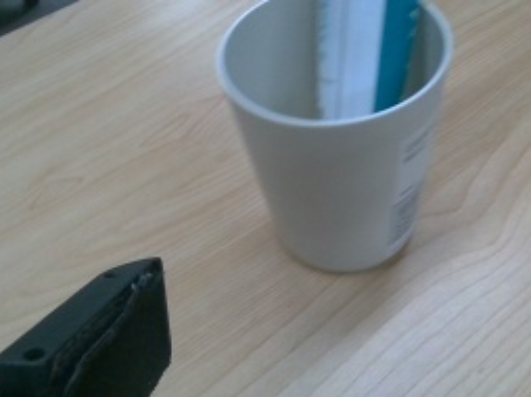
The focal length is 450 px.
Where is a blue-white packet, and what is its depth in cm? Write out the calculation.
Position in the image: (366, 51)
Edge pixels: (316, 60), (410, 60)
Span in pixels = 410 - 316 = 94 px
Real span ≈ 3.3 cm
Distance = focal length · real span / span in pixels = 450 · 3.3 / 94 = 15.8 cm
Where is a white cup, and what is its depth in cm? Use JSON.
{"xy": [341, 147], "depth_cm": 13.7}
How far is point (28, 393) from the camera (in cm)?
5.9
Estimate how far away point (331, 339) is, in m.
0.20
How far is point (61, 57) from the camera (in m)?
0.33
